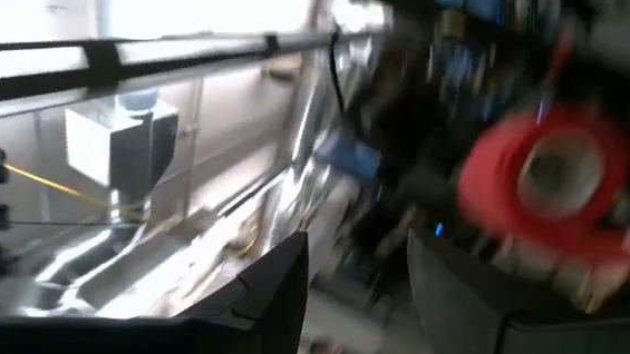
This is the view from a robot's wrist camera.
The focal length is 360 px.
Could you figure out which of point (22, 209) and point (228, 138) is farther away?
1. point (22, 209) 2. point (228, 138)
-> 2. point (228, 138)
is point (602, 144) closer than 33cm to the camera
1. No 2. Yes
-> 2. Yes
In this picture, how far from the camera is point (583, 205)?
1. 29.6cm 2. 14.3cm 3. 128.0cm 4. 61.6cm
-> 2. 14.3cm
Please tell me the depth of point (488, 351) as seen from the camera.
1. 4.0cm 2. 6.3cm
-> 2. 6.3cm
